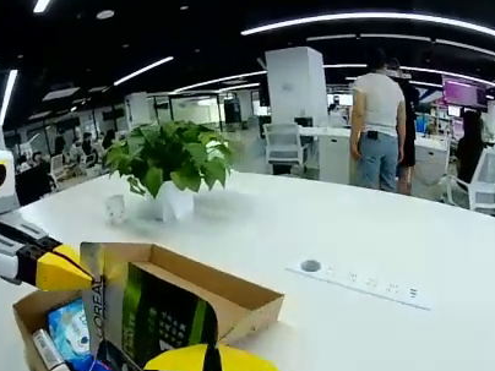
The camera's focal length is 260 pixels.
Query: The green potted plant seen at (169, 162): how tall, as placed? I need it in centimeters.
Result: roughly 27.1 cm
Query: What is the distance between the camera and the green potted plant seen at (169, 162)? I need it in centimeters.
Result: roughly 67.0 cm
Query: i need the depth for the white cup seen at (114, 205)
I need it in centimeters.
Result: roughly 80.5 cm
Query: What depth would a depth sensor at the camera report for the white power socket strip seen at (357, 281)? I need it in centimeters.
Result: roughly 41.2 cm
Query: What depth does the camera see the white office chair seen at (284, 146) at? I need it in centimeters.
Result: roughly 314.0 cm
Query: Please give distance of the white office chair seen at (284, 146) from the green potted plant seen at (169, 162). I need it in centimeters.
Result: roughly 282.1 cm
